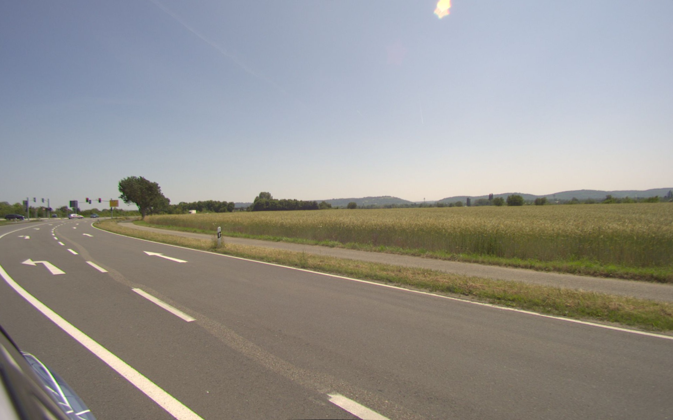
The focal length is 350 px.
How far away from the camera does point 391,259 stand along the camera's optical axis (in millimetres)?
12517

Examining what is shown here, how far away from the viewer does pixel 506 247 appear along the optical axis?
41.2 feet

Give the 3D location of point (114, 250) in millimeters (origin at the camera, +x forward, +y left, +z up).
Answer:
(16093, 9995, -1848)

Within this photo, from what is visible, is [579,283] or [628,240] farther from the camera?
[628,240]

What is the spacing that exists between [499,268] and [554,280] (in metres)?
1.87

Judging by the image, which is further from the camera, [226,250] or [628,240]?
[226,250]

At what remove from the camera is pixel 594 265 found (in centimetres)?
928

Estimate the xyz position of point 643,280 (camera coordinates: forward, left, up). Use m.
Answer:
(8.24, -7.36, -1.65)

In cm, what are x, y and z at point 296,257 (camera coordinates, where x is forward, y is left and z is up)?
(1251, 127, -168)

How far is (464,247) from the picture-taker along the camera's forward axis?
538 inches

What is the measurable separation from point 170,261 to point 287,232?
449 inches

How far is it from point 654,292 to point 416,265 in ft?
17.7

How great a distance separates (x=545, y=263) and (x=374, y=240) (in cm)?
794

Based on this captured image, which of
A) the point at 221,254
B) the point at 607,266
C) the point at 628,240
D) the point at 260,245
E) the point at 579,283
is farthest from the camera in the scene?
the point at 260,245

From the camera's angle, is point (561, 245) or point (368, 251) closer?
point (561, 245)

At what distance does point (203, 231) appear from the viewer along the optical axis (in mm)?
29680

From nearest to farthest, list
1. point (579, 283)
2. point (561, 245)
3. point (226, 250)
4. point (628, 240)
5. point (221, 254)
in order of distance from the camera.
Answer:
point (579, 283), point (628, 240), point (561, 245), point (221, 254), point (226, 250)

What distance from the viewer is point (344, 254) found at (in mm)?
14078

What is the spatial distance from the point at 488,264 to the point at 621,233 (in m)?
3.85

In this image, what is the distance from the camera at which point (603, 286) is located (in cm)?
769

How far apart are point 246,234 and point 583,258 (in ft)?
70.2

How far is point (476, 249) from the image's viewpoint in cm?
1336

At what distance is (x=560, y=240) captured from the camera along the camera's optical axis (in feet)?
37.8
